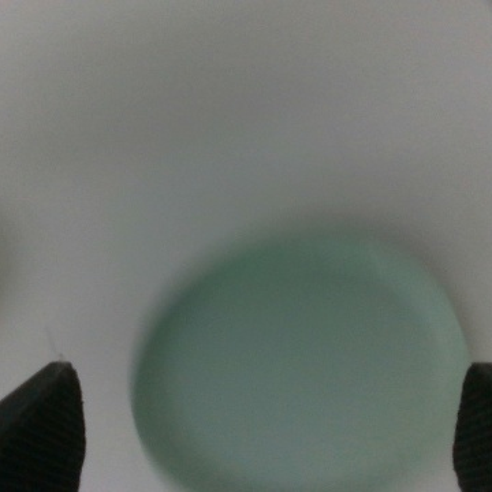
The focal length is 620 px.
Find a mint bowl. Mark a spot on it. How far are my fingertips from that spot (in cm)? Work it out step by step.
Where the fingertips would meet: at (264, 415), depth ≈ 11.9 cm
Mint bowl: at (302, 358), depth ≈ 36.0 cm
Forward = object depth - fingertip depth = 36.0 - 11.9 = 24.1 cm
Right of the fingertips ≈ 3.7 cm
Down from the fingertips ≈ 3.2 cm
Total distance = √(forward² + right² + down²) = √(24.1² + 3.7² + 3.2²) = 24.6 cm
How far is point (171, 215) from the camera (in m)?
0.455
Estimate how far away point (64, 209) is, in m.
0.485
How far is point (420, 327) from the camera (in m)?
0.352
